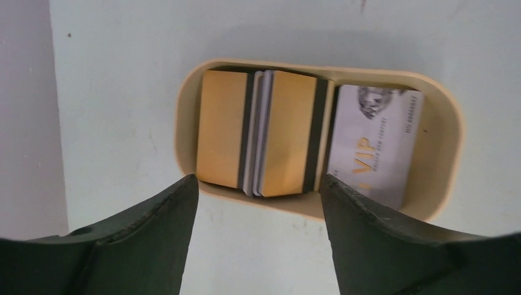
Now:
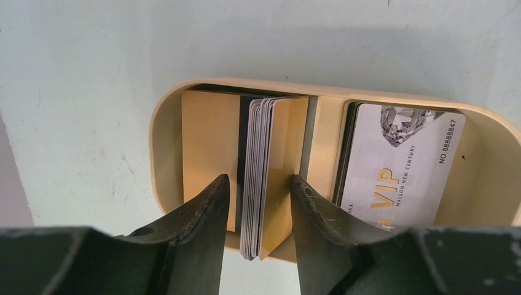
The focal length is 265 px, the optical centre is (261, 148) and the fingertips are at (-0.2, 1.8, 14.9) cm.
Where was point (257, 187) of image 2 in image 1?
[259, 141]
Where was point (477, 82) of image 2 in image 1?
[433, 71]
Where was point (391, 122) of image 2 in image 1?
[366, 99]
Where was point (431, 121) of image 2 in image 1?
[397, 97]
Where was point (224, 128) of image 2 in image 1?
[234, 100]
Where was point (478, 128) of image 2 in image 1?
[433, 103]
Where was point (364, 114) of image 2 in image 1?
[345, 93]
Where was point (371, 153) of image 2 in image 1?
[351, 125]
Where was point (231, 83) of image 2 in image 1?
[241, 62]
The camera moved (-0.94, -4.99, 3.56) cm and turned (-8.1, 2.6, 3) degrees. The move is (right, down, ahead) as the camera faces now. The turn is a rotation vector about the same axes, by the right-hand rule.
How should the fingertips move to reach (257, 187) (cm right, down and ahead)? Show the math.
In image 1: (259, 141)
Lens distortion: small
Without the rotation = (259, 141) rotated by (8.1, -2.6, -3) degrees = (245, 104)
Shift in y = 104 - 187 = -83 px
Pixels from centre = 104 - 148 = -44 px
Depth = (focal length · move down - pixels from centre · move ahead) / shift = (265 · (-4.99) - (-44) · 3.56) / (-83) = (-1322.35 - (-156.64)) / (-83) = -1165.71 / (-83) = 14.0 cm
Right of the camera = (x - centre x) · depth / focal length = (257 - 261) · 14.0 / 265 = -0.2 cm
Down from the camera = (y - centre y) · depth / focal length = (187 - 148) · 14.0 / 265 = 2.1 cm
From the fingertips = (right, down, depth) - fingertips = (-0.2, 2.1, 14.0) - (-0.2, 1.8, 14.9) = (0.0, 0.3, -0.9) cm
Would the fingertips close on that exact spot? yes
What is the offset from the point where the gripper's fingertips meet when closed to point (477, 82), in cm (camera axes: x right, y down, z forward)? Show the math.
In image 1: (433, 71)
Lens distortion: small
Without the rotation = (433, 71) rotated by (8.1, -2.6, -3) degrees = (420, 22)
Shift in y = 22 - 82 = -60 px
Pixels from centre = 22 - 148 = -126 px
Depth = (focal length · move down - pixels from centre · move ahead) / shift = (265 · (-4.99) - (-126) · 3.56) / (-60) = (-1322.35 - (-448.56)) / (-60) = -873.79 / (-60) = 14.6 cm
Right of the camera ≈ 12.1 cm
Down from the camera ≈ -3.6 cm
From the fingertips = (right, down, depth) - fingertips = (12.1, -3.6, 14.6) - (-0.2, 1.8, 14.9) = (12.3, -5.4, -0.3) cm
Would the fingertips close on that exact spot? no
